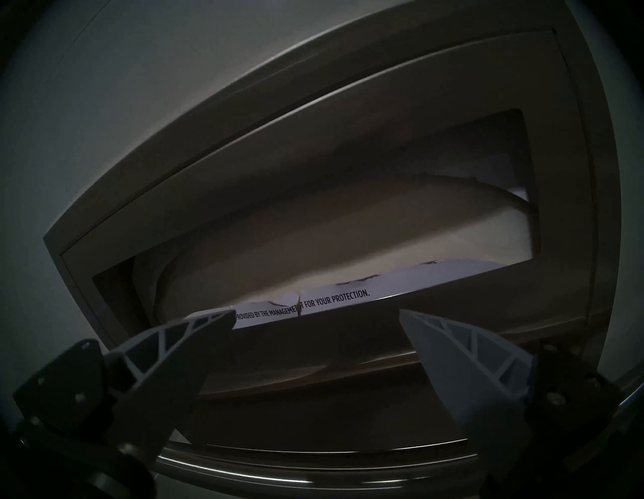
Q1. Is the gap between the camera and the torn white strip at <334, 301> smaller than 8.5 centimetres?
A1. nope

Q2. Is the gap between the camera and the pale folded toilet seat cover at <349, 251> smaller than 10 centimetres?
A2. nope

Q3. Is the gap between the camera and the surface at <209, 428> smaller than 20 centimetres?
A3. nope

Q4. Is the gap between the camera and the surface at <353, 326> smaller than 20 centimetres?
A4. yep

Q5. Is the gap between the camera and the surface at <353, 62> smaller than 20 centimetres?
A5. yep

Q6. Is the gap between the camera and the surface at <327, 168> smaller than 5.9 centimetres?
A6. nope

